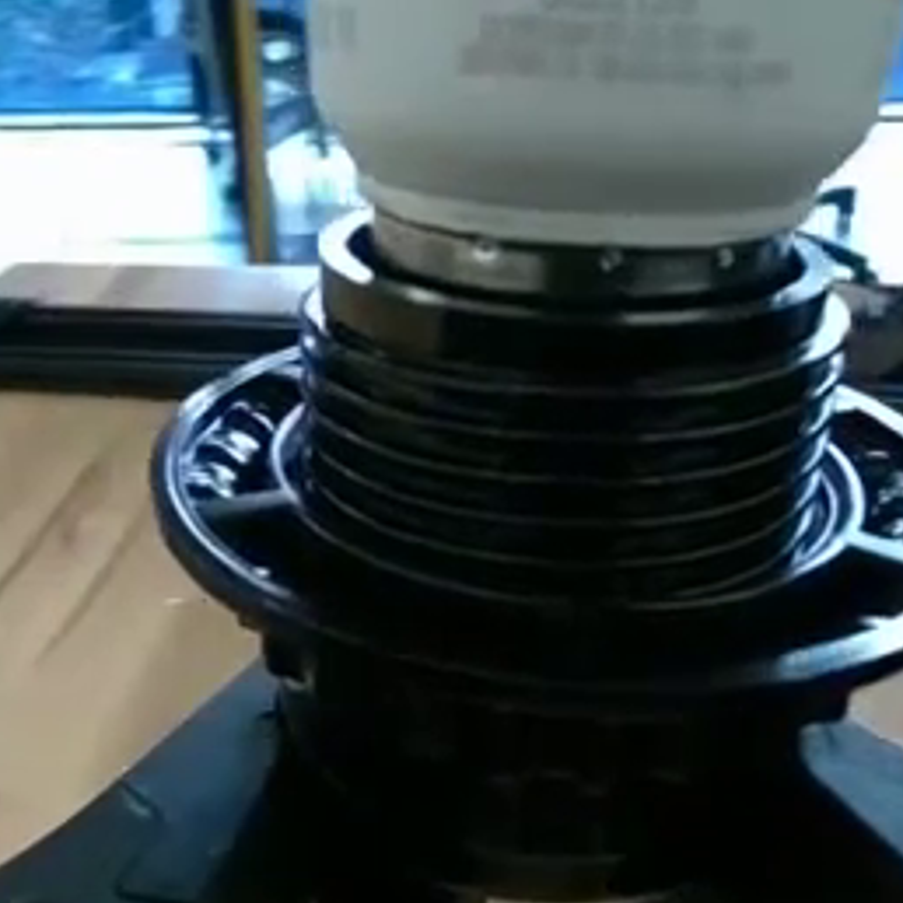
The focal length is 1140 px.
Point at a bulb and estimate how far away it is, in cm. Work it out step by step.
Position in the image: (603, 33)
Opposite edges: (313, 59), (890, 59)
Span in pixels = 890 - 313 = 577 px
Real span: about 3.5 cm
Distance from the camera = focal length * real span / span in pixels = 1140 * 3.5 / 577 = 6.9 cm
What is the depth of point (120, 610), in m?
0.511
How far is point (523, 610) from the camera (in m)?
0.074
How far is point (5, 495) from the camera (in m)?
0.591
